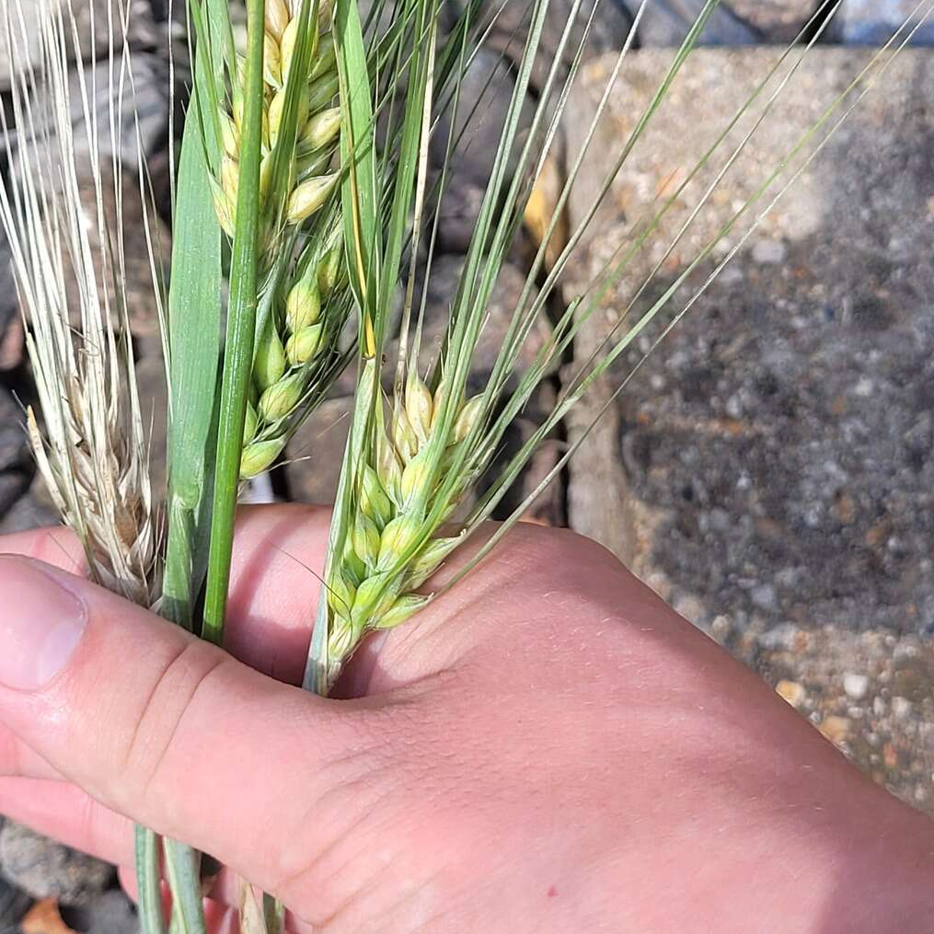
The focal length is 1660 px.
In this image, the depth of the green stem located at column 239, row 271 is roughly 267 mm.
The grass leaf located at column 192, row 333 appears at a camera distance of 292 mm.
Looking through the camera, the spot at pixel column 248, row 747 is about 294 mm away.
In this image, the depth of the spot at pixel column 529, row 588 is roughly 325 mm.
